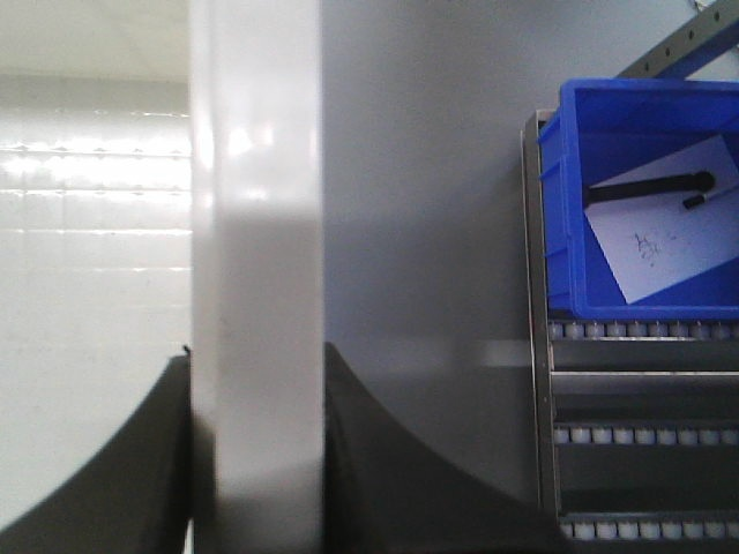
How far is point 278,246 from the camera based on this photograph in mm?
80

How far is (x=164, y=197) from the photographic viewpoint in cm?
28.8

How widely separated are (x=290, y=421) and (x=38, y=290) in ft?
0.801

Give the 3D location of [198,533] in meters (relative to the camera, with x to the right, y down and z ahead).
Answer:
(-0.027, 0.045, 0.093)

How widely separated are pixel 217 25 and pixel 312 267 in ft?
0.117

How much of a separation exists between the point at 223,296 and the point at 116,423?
234mm

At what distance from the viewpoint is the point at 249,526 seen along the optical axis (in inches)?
3.26

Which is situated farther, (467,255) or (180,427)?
(467,255)

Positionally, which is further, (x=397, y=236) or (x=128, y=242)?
(x=397, y=236)

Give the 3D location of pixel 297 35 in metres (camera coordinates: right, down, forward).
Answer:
(-0.010, -0.031, 0.081)

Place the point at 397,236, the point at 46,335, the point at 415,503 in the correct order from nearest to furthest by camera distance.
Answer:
the point at 415,503 → the point at 46,335 → the point at 397,236

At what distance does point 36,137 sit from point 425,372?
0.893 metres

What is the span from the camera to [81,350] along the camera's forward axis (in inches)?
10.92

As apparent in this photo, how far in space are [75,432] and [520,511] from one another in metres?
0.267

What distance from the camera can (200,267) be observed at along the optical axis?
8.7 cm

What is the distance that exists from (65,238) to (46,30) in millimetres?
95

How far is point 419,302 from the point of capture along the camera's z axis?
43.29 inches

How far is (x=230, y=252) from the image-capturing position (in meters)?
0.079

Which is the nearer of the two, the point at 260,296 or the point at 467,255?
the point at 260,296

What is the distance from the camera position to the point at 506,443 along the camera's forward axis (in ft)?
3.512

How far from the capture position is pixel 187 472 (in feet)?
0.291

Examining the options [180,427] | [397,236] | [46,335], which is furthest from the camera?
[397,236]

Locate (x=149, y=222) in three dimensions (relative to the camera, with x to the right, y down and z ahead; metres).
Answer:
(-0.108, -0.017, 0.284)
